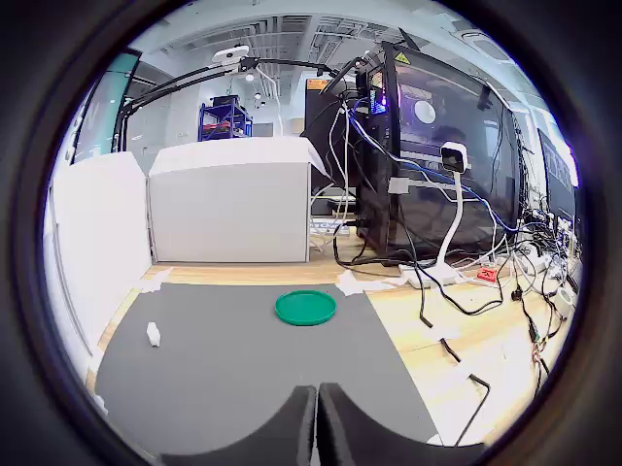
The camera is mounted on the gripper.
Work out how far the surface at x=213, y=372 is from the camera's viewpoint. Answer: Approximately 242 mm.
Is the lid at x=306, y=307 nearer the camera than the terminal at x=154, y=335 is? Reply YES or NO. Answer: NO
Please report the distance between the lens and the surface at x=255, y=190. Answer: 487 mm from the camera.
How far back from the lens is the surface at x=263, y=105? Answer: Looks like 4856 mm.
